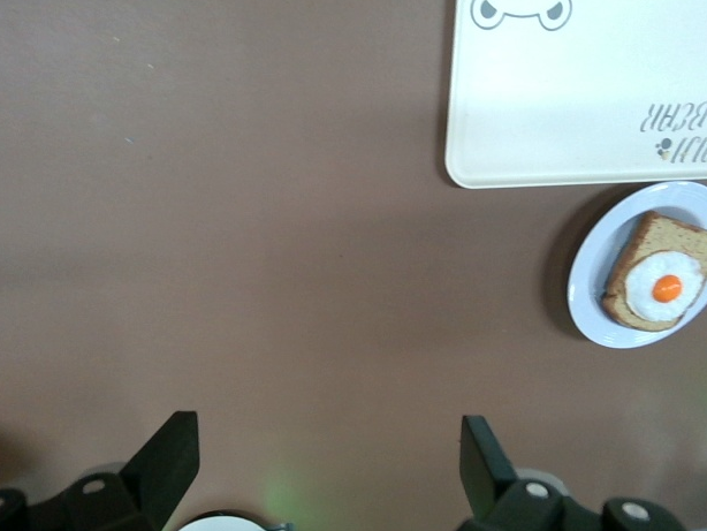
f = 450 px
Quick one: depth of the spot at (295, 252)? Answer: I'd estimate 488 millimeters.
how far away is the spot at (90, 275) from the camera in this shot Answer: About 462 millimeters.
What's the as-the-crow-flies distance from the spot at (697, 509) to the spot at (700, 344)? Answer: Estimated: 378 millimeters.
How far does the spot at (697, 509) lie from the point of view of this shot? Answer: About 792 millimeters from the camera.
